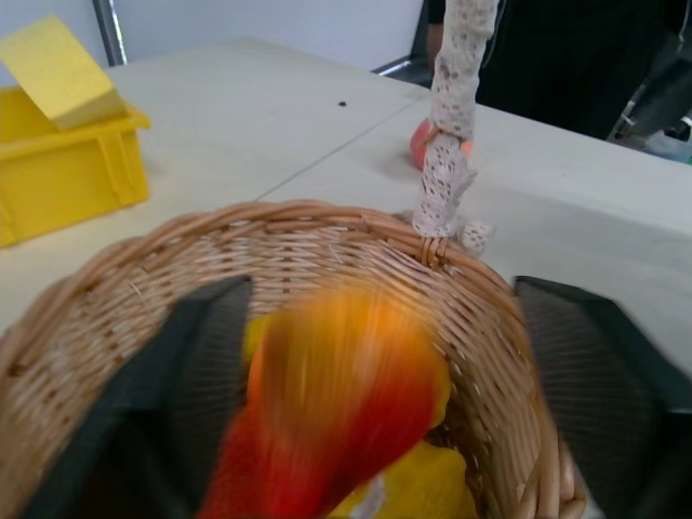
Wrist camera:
How far apart, point to point, are the basket at column 356, row 243 and pixel column 466, row 381? Answer in a sentence. Answer: They're about 9.0 centimeters apart.
I need the actual distance from pixel column 8, row 347 to pixel column 356, row 211, not the on-screen one. Answer in a sentence. Answer: I'd say 15.7 centimeters.
At what distance from the camera does pixel column 8, row 347 appear? Tell me briefly. Answer: 15.5 centimeters or so.
How far does the basket at column 356, row 243 lie from the point of view of this shot? Tell me briefly. Answer: 23.3 centimeters, roughly.
Depth check: is pixel column 91, row 364 in front of pixel column 563, row 64 from the camera's point of view? Answer yes or no. Answer: Yes
Quick one: pixel column 115, row 91 or pixel column 118, row 345, which is farther out from the camera? Answer in a sentence. Answer: Pixel column 115, row 91 is further.
